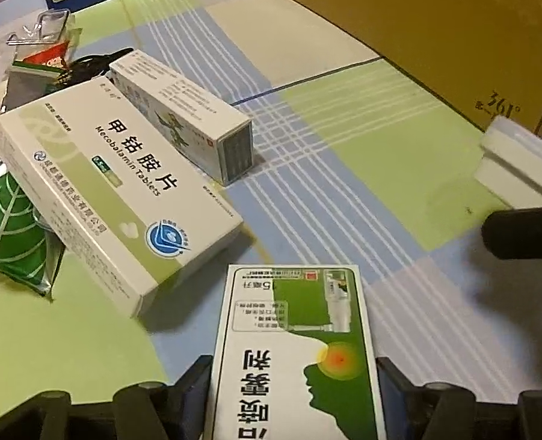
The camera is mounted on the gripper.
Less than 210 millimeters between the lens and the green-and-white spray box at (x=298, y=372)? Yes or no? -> Yes
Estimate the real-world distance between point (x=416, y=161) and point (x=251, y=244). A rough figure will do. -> Roughly 121 millimeters
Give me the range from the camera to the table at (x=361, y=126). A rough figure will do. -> Roughly 301 millimeters
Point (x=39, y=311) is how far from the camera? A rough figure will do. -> Roughly 218 millimeters
